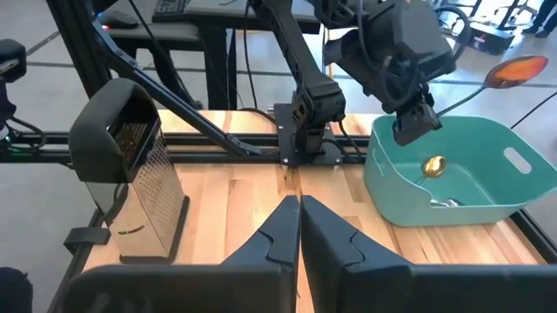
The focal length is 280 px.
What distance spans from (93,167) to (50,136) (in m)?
0.393

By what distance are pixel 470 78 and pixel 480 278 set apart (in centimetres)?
357.4

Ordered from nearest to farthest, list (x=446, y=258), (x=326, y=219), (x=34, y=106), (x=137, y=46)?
(x=326, y=219)
(x=446, y=258)
(x=137, y=46)
(x=34, y=106)

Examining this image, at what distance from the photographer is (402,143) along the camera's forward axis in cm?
37.9

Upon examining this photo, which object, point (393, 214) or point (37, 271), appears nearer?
point (393, 214)

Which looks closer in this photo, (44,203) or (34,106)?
(44,203)

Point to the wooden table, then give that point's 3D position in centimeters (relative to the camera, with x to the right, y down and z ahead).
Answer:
(235, 209), at (-7.1, 9.0, 49.1)

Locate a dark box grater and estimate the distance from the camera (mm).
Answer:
(130, 182), 298 mm

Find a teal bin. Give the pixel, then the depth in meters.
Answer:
(452, 177), 0.583 meters

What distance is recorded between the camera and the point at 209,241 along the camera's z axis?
0.443 meters

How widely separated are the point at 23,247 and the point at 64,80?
5.103ft

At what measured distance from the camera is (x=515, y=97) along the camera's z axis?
267.9 centimetres

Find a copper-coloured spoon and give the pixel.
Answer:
(513, 71)

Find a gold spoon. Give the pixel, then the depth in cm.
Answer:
[432,165], 57.9 cm

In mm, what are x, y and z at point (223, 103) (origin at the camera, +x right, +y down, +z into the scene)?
(-199, -205, 1064)

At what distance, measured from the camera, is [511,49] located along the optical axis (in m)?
3.411

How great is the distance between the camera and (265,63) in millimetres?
2821

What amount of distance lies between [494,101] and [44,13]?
16.134ft

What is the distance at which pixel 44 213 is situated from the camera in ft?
4.506

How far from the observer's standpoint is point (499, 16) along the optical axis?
3.688 metres

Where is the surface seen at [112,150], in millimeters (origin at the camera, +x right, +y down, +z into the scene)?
(-158, -6, 271)

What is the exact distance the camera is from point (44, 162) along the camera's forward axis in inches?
21.02
